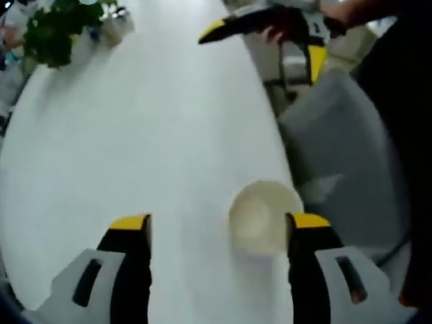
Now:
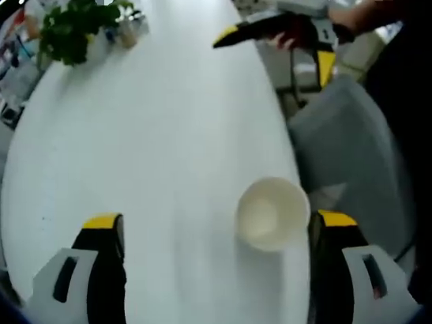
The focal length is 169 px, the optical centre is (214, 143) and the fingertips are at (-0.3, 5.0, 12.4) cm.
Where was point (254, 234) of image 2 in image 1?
[247, 238]
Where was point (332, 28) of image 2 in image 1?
[323, 21]
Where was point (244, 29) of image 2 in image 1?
[232, 23]
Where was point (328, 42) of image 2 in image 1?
[319, 36]
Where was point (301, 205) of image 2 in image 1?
[293, 207]
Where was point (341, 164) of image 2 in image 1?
[333, 159]
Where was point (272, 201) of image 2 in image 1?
[264, 206]
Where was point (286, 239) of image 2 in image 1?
[278, 242]
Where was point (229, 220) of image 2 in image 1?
[222, 223]
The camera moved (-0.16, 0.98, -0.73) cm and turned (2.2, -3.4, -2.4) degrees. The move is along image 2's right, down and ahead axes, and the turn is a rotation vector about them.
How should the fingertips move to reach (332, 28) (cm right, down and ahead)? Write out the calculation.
Match in image 1: (323, 21)
Lens distortion: too large to triangulate
Estimated depth ≈ 14.3 cm
Right of the camera ≈ 15.7 cm
Down from the camera ≈ -15.5 cm
From the fingertips = (right, down, depth) − fingertips = (15.7, -15.5, 14.3) − (-0.3, 5.0, 12.4) = (16.0, -20.5, 1.9) cm
Between the fingers? no
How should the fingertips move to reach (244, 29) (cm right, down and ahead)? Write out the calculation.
Match in image 1: (232, 23)
Lens distortion: too large to triangulate
Estimated depth ≈ 20.1 cm
Right of the camera ≈ 4.3 cm
Down from the camera ≈ -16.6 cm
From the fingertips = (right, down, depth) − fingertips = (4.3, -16.6, 20.1) − (-0.3, 5.0, 12.4) = (4.6, -21.6, 7.7) cm
Between the fingers? no
